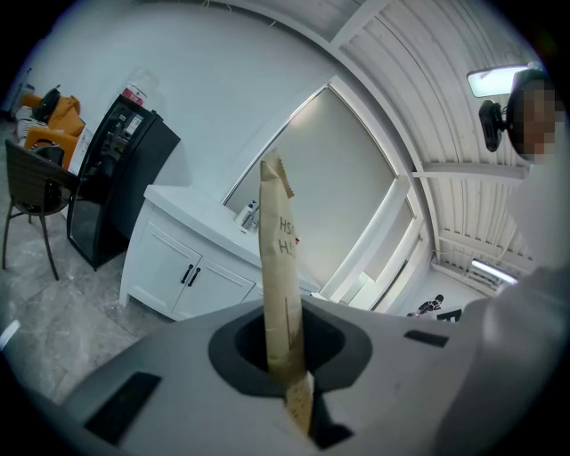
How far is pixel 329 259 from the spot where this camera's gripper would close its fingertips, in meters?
1.650

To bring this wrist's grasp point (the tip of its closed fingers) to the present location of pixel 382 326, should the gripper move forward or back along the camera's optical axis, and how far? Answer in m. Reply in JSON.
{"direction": "back", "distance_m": 0.058}

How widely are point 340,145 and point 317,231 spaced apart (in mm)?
997

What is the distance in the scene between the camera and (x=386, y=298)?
2.388 m

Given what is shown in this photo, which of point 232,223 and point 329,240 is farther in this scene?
point 329,240

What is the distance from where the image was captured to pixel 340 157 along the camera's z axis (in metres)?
1.325

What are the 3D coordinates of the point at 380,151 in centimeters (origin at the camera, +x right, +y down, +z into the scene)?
(134.5, -107.4, 150.5)

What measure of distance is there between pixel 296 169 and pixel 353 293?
240.0 centimetres

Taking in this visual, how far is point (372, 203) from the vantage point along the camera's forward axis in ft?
5.440

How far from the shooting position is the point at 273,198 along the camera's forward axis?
0.078 metres

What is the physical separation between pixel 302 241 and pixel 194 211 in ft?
3.549

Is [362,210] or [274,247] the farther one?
[362,210]

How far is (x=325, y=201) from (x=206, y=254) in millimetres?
1229

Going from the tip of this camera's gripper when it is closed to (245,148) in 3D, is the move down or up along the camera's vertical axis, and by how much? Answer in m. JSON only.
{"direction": "up", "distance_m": 0.654}

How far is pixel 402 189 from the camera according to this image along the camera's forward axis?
1593 mm

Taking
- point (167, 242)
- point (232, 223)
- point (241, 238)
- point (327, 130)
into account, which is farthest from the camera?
point (327, 130)

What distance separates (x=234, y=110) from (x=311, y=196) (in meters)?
1.015

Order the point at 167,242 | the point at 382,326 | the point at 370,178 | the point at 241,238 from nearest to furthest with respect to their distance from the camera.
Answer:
the point at 382,326 → the point at 167,242 → the point at 241,238 → the point at 370,178

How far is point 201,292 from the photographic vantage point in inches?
22.73

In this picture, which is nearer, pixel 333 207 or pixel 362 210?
pixel 333 207

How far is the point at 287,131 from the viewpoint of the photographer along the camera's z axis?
3.550 feet

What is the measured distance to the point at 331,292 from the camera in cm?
160.7

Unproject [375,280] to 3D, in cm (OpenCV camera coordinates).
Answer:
(168.9, 99.2, 214.3)

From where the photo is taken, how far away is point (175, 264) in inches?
19.98

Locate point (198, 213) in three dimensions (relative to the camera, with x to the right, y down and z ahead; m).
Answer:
(-0.413, -0.070, 0.574)

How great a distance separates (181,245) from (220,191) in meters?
0.550

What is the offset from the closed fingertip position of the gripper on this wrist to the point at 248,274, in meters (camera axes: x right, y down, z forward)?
(-0.186, 0.178, 0.523)
